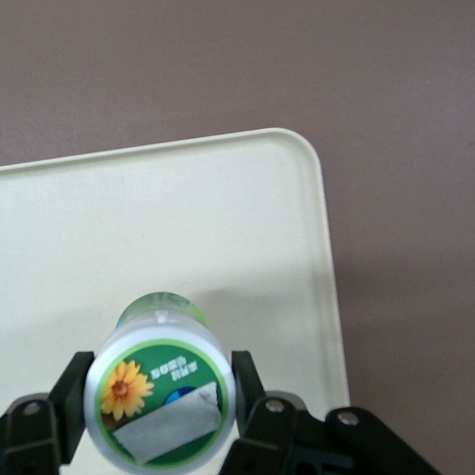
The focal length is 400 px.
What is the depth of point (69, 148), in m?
0.310
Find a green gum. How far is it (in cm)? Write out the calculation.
Pixel: (161, 393)
Edges: (99, 351), (229, 428)
Apparent span = sqrt((229 - 99)^2 + (428 - 351)^2) = 151 px
True span ≈ 5.2 cm
Depth = focal length * true span / apparent span = 400 * 5.2 / 151 = 13.8 cm
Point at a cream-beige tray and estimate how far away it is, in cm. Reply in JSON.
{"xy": [10, 250], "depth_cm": 31.1}
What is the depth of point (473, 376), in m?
0.318
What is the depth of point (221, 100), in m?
0.309
